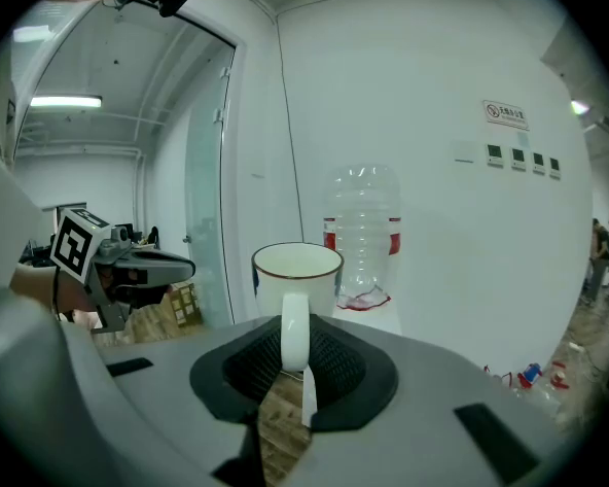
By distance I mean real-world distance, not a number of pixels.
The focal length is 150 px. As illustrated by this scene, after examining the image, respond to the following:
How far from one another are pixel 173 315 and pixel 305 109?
87.37 inches

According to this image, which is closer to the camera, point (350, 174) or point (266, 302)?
point (266, 302)

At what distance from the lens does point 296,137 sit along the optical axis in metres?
0.73

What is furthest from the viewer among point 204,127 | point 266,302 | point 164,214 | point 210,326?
point 164,214

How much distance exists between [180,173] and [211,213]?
153.6cm

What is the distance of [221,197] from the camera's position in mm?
673

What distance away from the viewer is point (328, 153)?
0.68 m

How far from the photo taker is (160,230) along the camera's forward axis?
90.55 inches

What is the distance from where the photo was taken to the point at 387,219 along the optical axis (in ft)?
1.25

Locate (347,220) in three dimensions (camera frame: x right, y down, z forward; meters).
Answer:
(0.115, -0.060, 0.407)

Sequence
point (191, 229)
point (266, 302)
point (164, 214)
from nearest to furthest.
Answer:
point (266, 302), point (191, 229), point (164, 214)

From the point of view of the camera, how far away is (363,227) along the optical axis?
39.2cm

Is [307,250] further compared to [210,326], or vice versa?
[210,326]

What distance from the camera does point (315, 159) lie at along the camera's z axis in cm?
71.0

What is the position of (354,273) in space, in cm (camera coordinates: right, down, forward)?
(14.2, 8.5, 43.1)

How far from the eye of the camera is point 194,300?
61.21 inches

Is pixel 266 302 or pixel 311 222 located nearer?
pixel 266 302

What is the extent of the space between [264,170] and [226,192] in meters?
0.29

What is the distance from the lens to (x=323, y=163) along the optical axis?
2.284ft

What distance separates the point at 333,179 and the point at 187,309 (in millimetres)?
2015

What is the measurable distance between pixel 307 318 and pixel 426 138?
0.78 m

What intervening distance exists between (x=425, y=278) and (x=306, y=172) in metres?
0.74

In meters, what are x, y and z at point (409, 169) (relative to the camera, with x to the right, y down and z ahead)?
(0.430, -0.296, 0.529)
